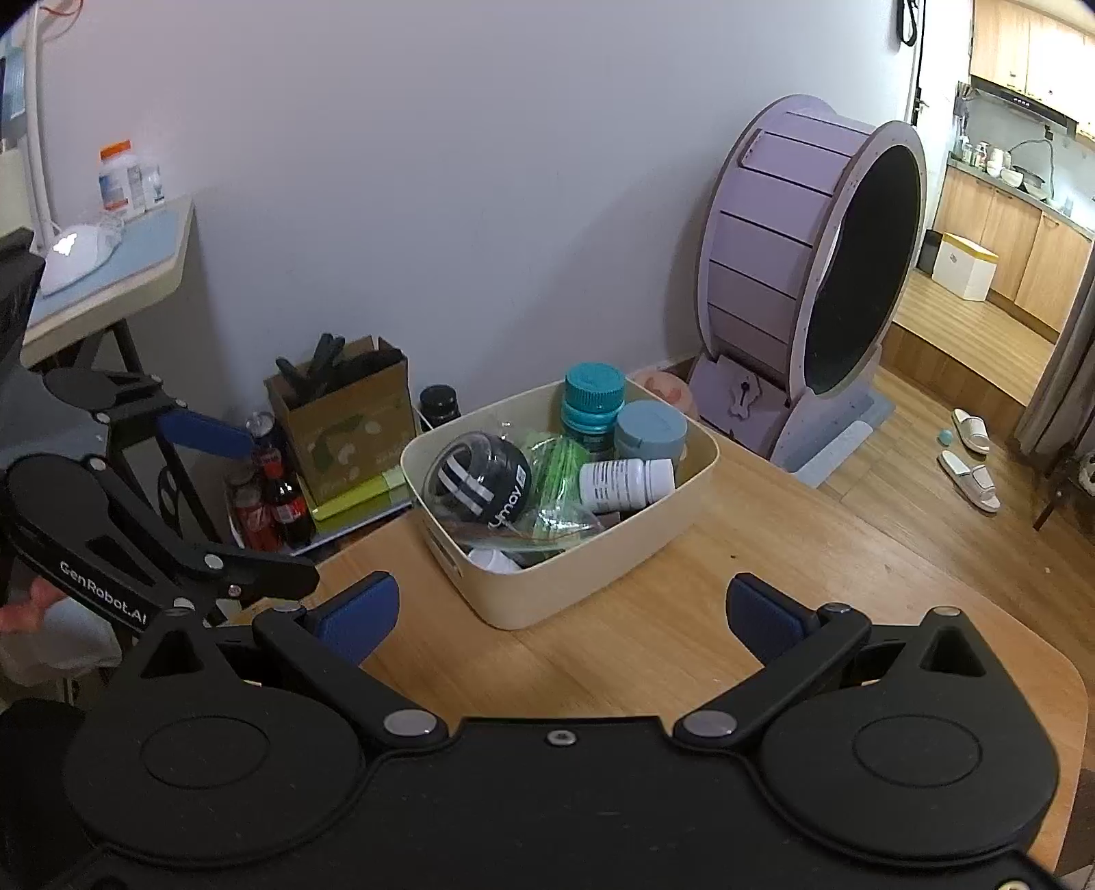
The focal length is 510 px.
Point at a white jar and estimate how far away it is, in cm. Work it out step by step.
Position in the image: (610, 486)
Opposite edges: (579, 490), (674, 480)
Size in the image = √((674 - 579)² + (490 - 480)²) = 96 px
Actual size ≈ 6.0 cm
Depth = focal length · actual size / size in the image = 510 · 6.0 / 96 = 31.9 cm
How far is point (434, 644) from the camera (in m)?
0.293
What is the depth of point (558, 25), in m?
0.648
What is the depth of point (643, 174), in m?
0.958
